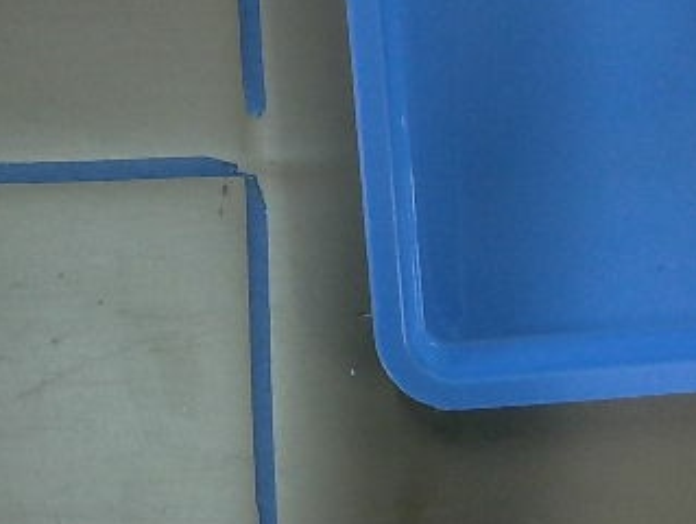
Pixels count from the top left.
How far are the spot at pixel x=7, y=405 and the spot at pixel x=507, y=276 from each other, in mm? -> I'd say 255 mm.
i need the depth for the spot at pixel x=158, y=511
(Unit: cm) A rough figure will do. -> About 51 cm.
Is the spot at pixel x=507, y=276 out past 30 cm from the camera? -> Yes
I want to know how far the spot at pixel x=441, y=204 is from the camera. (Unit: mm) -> The spot at pixel x=441, y=204 sits about 484 mm away.
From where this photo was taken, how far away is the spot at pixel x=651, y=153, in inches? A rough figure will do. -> I'd estimate 19 in.
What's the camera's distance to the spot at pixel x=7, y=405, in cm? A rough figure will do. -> 50 cm.
